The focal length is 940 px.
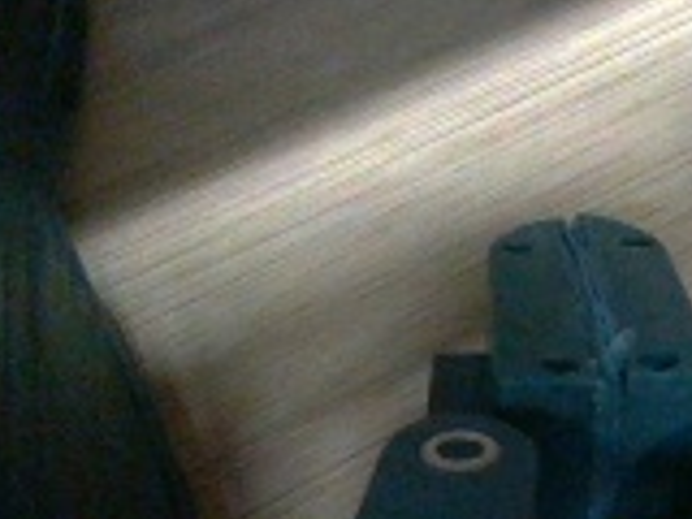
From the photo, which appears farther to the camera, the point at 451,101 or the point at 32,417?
the point at 451,101

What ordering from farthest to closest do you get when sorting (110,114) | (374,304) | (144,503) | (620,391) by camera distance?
(110,114) → (374,304) → (144,503) → (620,391)

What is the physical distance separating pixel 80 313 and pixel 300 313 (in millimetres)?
27

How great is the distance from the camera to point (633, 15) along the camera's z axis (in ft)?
0.444

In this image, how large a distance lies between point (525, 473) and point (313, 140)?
7.8 cm

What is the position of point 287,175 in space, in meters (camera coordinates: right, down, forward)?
(-0.008, -0.012, 0.134)

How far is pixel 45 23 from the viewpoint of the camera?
0.144 meters

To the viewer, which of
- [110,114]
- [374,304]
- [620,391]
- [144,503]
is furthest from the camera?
[110,114]

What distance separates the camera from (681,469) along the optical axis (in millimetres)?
74

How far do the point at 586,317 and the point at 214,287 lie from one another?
6.0 centimetres

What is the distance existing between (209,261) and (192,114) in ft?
0.083

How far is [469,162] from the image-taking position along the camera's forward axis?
5.08 inches

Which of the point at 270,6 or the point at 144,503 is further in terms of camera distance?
the point at 270,6

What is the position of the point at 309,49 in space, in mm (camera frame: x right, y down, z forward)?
(-5, -31, 144)

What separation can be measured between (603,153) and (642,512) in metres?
0.062

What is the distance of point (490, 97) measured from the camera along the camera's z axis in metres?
0.133

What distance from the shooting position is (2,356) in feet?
0.334

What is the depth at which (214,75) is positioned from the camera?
145 mm

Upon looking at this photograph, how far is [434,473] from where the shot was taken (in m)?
0.069

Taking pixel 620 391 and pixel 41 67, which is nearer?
pixel 620 391

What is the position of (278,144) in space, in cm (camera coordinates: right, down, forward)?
(-0.9, -1.6, 13.7)

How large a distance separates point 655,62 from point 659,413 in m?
0.073

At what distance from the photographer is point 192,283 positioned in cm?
12.9
